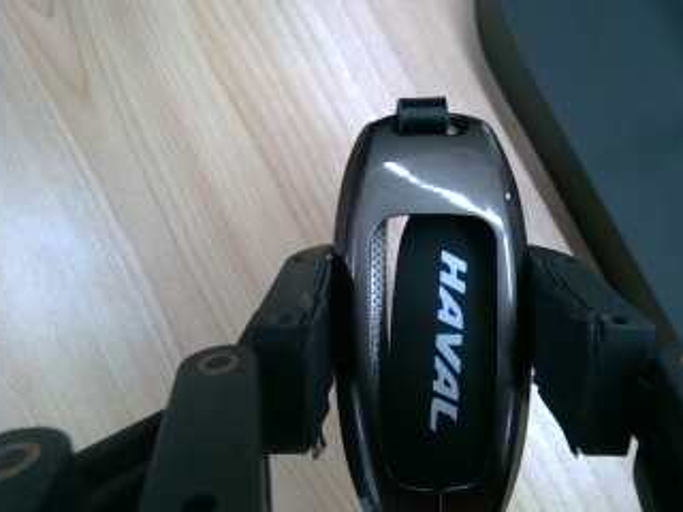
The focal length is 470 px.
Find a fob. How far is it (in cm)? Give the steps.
Location: (430, 344)
Endpoints: (340, 304), (517, 304)
Apparent span = 517 - 340 = 177 px
Real span ≈ 3.2 cm
Depth = focal length · real span / apparent span = 470 · 3.2 / 177 = 8.5 cm
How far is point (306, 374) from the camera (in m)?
0.069
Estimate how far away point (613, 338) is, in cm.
6.6
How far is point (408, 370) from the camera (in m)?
0.084
